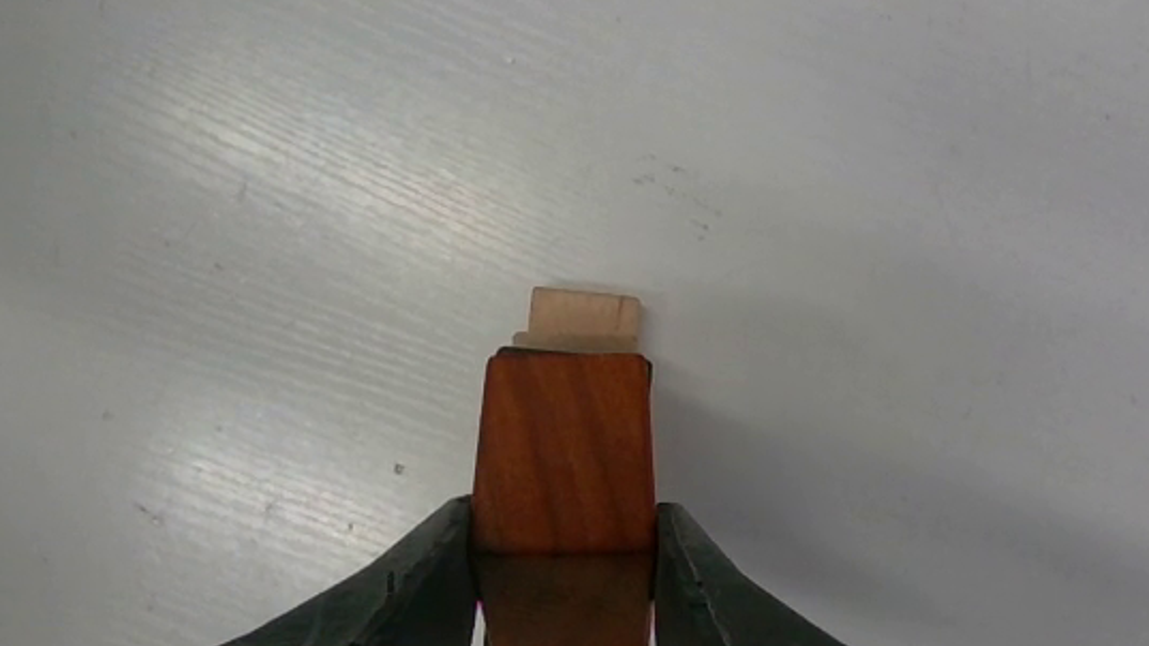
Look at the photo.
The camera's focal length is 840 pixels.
> Give me the range from the camera to the small reddish-brown wooden block at column 565, row 441. Answer in cm. Tell me briefly.
The depth is 14.2 cm.
> What does the small reddish-brown wooden block at column 565, row 441 measure across? Answer in cm. Tell me briefly.
Just about 2.9 cm.
